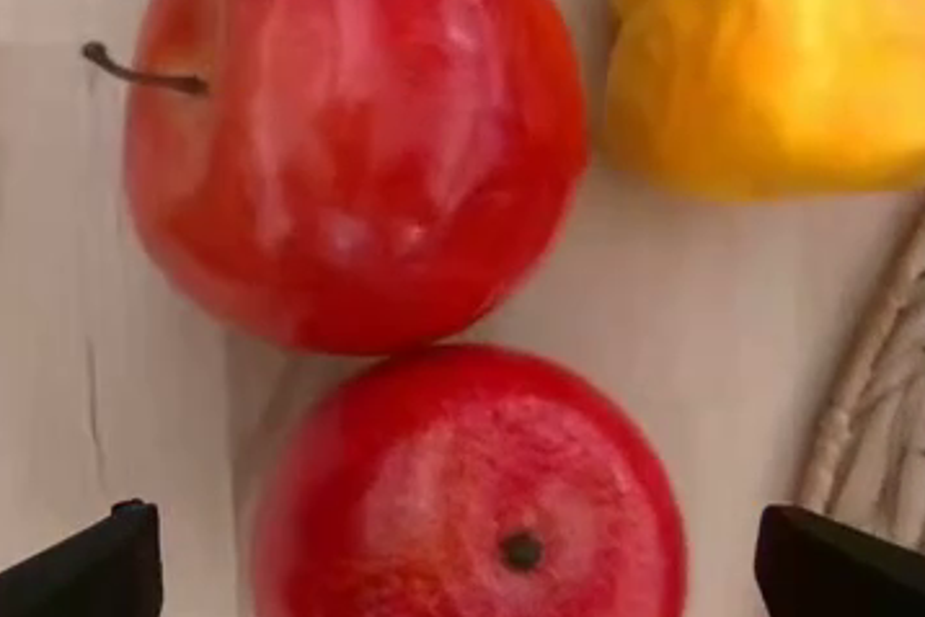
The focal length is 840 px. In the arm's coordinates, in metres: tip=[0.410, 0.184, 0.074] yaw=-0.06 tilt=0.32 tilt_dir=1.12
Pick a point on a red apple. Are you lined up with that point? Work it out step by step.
Red apple: pixel (468, 564)
Where the gripper would land: (452, 511)
Gap right in the image ≈ 0.002 m
Gap up in the image ≈ -0.008 m
Image right, in the arm's axes = (cos(yaw), sin(yaw)) = (cos(-0.06), sin(-0.06)) = (0.998, -0.060)
Image up, in the arm's axes = (-sin(yaw), cos(yaw)) = (0.060, 0.998)
Move = gap right × image right + gap up × image up = 0.002 × (0.998, -0.060) + (-0.008) × (0.060, 0.998) = (0.002, -0.008) m
Goal = tip + move = (0.410, 0.184) + (0.002, -0.008) = (0.412, 0.176) m
Distance to move = √(0.002² + (-0.008)²) = 0.008 m
Lined up (within 0.02 m)? 0.008 < 0.02, so yes
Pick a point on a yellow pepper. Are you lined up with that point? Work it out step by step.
Yellow pepper: pixel (866, 40)
Where the gripper would land: (452, 511)
Gap right in the image ≈ 0.065 m
Gap up in the image ≈ 0.072 m
Image right, in the arm's axes = (cos(yaw), sin(yaw)) = (cos(-0.06), sin(-0.06)) = (0.998, -0.060)
Image up, in the arm's axes = (-sin(yaw), cos(yaw)) = (0.060, 0.998)
Move = gap right × image right + gap up × image up = 0.065 × (0.998, -0.060) + 0.072 × (0.060, 0.998) = (0.069, 0.068) m
Goal = tip + move = (0.410, 0.184) + (0.069, 0.068) = (0.479, 0.252) m
Distance to move = √(0.069² + 0.068²) = 0.097 m
Lined up (within 0.02 m)? 0.097 ≥ 0.02, so no
